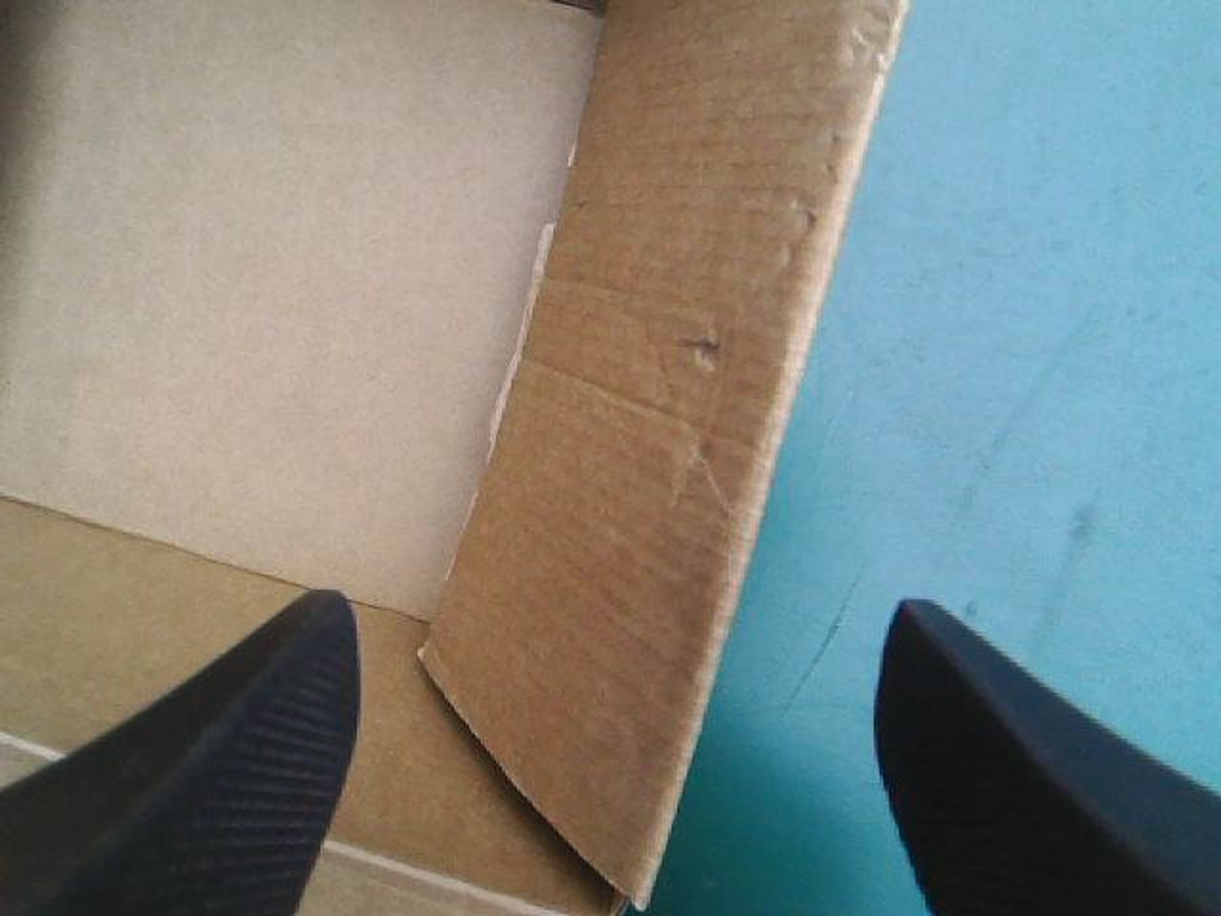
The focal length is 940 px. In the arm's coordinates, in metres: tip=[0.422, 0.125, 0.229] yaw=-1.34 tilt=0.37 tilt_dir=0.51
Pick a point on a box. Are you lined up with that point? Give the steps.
Box: pixel (277, 210)
Where the gripper would land: (638, 602)
Offset right in the picture: about -0.110 m
Offset up in the picture: about 0.086 m
Picture right, in the arm's axes = (cos(yaw), sin(yaw)) = (cos(-1.34), sin(-1.34)) = (0.229, -0.973)
Picture up, in the arm's axes = (-sin(yaw), cos(yaw)) = (0.973, 0.229)
Move = offset right * picture right + offset up * picture up = -0.110 * (0.229, -0.973) + 0.086 * (0.973, 0.229) = (0.058, 0.127) m
Goal = tip + move = (0.422, 0.125) + (0.058, 0.127) = (0.480, 0.252) m
Distance to move = sqrt(0.058^2 + 0.127^2) = 0.140 m
Lined up (within 0.02 m)? 0.140 >= 0.02, so no
